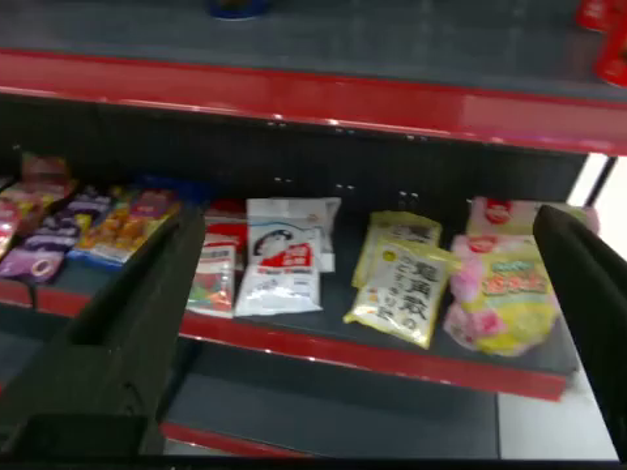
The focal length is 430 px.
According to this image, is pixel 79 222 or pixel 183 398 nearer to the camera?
pixel 79 222

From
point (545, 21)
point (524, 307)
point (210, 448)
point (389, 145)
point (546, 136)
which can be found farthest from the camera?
point (210, 448)

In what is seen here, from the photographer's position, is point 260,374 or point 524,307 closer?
point 524,307

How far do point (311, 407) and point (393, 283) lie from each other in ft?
1.492

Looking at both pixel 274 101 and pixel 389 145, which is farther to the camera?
pixel 389 145

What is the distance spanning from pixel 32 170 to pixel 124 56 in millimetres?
734

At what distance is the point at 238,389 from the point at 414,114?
86.3 cm

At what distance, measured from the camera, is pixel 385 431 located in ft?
3.105

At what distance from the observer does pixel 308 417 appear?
38.63 inches

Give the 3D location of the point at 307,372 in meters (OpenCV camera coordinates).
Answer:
(-0.009, 0.333, 1.044)

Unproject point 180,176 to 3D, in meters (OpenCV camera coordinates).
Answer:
(-0.270, -0.119, 0.910)

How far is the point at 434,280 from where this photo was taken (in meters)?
0.704

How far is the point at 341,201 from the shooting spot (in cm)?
85.0

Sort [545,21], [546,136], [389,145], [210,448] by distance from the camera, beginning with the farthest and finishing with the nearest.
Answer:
[210,448] → [389,145] → [545,21] → [546,136]

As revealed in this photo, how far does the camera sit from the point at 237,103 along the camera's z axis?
15.39 inches

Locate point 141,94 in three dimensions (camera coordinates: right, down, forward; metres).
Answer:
(-0.158, -0.130, 0.411)

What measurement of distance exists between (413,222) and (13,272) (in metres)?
0.709

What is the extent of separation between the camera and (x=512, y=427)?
1.032 metres

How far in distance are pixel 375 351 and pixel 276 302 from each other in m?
0.173

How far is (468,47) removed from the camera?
400 millimetres

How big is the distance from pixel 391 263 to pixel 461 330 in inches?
6.49

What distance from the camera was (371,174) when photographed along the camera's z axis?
0.794 meters

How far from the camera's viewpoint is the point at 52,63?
42.4cm
